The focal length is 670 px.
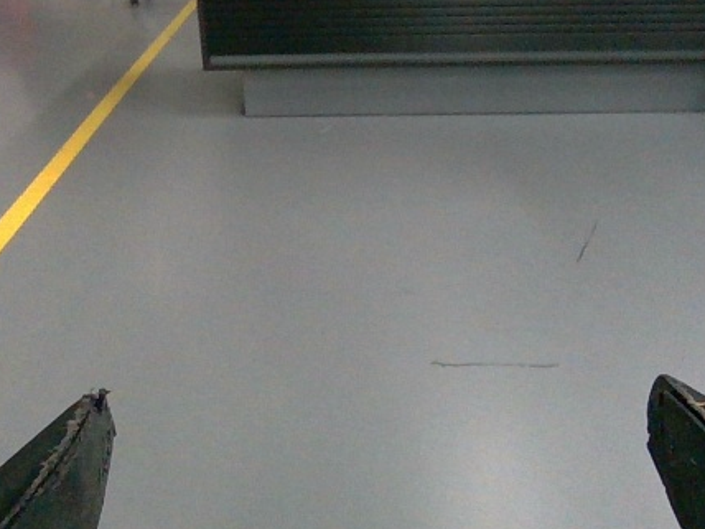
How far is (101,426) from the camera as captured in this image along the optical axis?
0.311 feet

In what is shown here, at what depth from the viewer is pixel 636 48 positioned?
171.2cm

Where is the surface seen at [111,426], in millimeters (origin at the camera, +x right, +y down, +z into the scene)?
(-38, 26, 103)

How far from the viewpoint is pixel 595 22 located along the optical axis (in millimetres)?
1672

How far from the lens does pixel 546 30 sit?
1675 mm

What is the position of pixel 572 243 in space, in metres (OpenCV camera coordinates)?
(0.410, -0.041, 1.260)

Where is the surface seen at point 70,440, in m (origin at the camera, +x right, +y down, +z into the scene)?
(-0.036, 0.023, 0.083)

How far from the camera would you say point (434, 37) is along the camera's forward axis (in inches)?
65.70

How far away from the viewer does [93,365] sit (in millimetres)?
948

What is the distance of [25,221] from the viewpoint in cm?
129.7

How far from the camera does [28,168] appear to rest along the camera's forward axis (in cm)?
151.2

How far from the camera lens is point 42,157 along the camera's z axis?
61.80 inches
